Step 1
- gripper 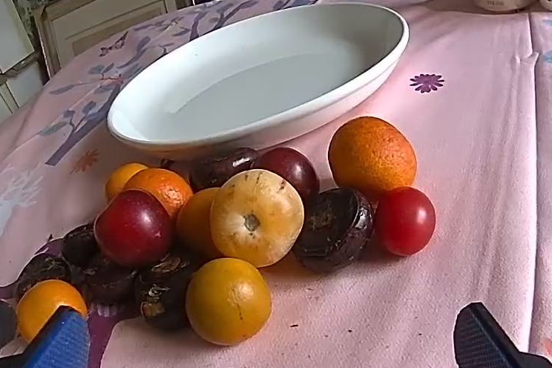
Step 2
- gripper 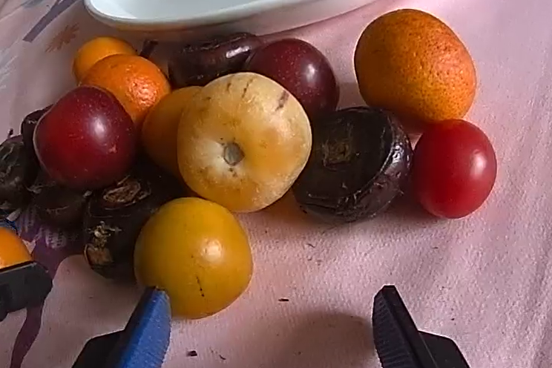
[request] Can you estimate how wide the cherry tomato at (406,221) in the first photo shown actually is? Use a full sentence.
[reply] The cherry tomato at (406,221) in the first photo shown is roughly 2.8cm across.
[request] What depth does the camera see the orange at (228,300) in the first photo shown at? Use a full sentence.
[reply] Along the camera's viewing axis, the orange at (228,300) in the first photo shown is 18.0cm out.
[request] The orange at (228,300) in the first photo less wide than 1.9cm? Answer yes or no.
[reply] No.
